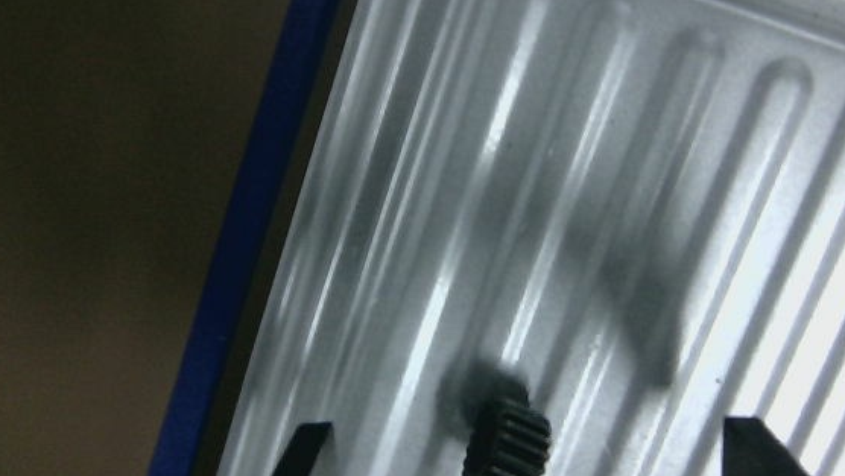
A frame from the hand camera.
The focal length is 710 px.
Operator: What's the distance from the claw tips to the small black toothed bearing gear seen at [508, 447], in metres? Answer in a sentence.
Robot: The distance from the fingertips to the small black toothed bearing gear seen at [508, 447] is 0.006 metres.
